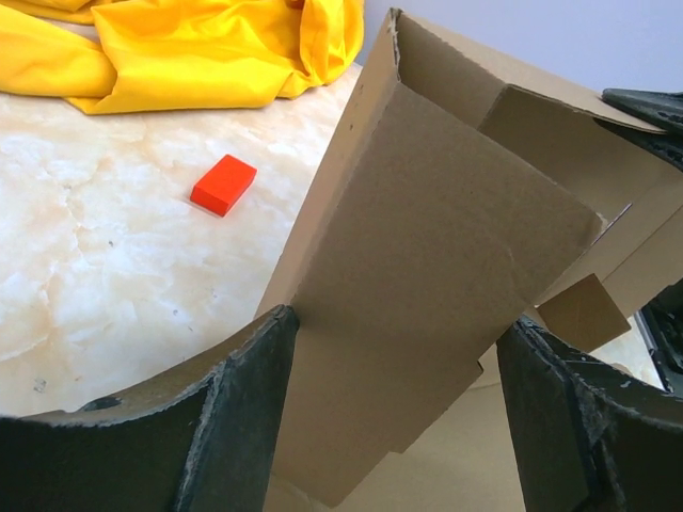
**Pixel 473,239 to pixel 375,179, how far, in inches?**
1.2 in

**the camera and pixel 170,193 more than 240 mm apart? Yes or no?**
yes

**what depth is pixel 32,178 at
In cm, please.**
27.5 cm

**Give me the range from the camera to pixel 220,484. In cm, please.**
8.9 cm

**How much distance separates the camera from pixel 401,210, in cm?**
11.9 cm

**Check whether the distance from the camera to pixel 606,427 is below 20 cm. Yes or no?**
yes

